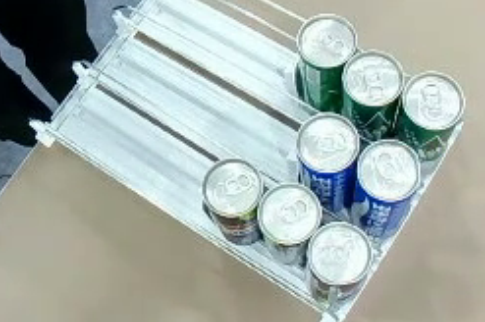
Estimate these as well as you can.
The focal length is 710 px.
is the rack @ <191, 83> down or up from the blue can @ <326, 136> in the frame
Up.
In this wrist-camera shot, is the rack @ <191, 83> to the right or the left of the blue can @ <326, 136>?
Left.
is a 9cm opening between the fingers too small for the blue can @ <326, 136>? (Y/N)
N.
